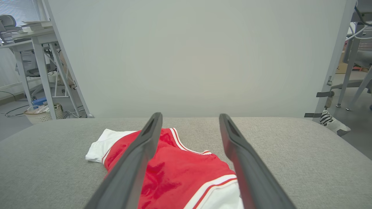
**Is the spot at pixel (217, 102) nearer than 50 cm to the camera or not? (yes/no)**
no

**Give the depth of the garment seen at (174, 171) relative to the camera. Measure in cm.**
21.8 cm

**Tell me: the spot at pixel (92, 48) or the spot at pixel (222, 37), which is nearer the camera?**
the spot at pixel (222, 37)

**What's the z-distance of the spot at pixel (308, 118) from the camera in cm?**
59.2 cm

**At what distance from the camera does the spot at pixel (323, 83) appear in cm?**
52.5 cm

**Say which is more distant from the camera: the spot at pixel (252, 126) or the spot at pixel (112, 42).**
the spot at pixel (112, 42)

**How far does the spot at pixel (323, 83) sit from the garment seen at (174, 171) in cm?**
65.1 cm

